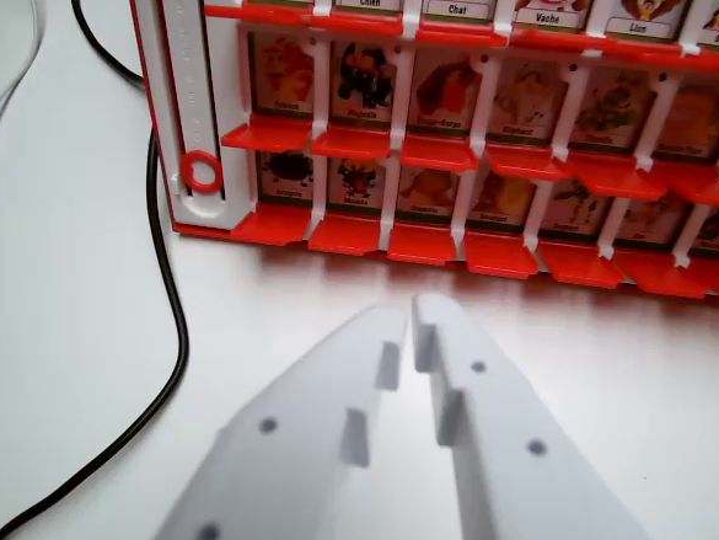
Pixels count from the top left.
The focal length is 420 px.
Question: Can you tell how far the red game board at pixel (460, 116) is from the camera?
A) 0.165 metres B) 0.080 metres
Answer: A

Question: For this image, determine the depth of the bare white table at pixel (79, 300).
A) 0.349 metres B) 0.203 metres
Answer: B

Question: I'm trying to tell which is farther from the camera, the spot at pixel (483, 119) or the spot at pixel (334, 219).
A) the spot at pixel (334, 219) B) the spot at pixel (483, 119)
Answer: A

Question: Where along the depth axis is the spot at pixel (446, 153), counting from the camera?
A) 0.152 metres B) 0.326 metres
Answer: A

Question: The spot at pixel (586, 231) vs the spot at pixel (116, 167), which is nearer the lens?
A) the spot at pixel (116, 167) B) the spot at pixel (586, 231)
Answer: B

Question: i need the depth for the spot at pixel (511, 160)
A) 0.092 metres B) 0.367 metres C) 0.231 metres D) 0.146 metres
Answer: D

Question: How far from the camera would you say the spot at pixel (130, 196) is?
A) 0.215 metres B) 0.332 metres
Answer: A

